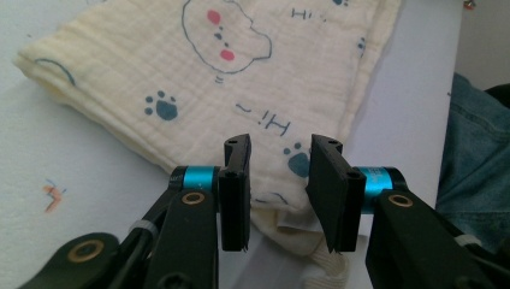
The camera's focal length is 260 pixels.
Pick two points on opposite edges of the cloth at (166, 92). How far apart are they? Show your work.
Real span ≈ 14.5 cm
Edge pixels: (16, 59), (347, 133)
Apparent span = sqrt((347 - 16)^2 + (133 - 59)^2) = 339 px
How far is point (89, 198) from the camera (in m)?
0.10
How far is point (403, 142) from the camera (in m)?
0.15
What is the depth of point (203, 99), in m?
0.11
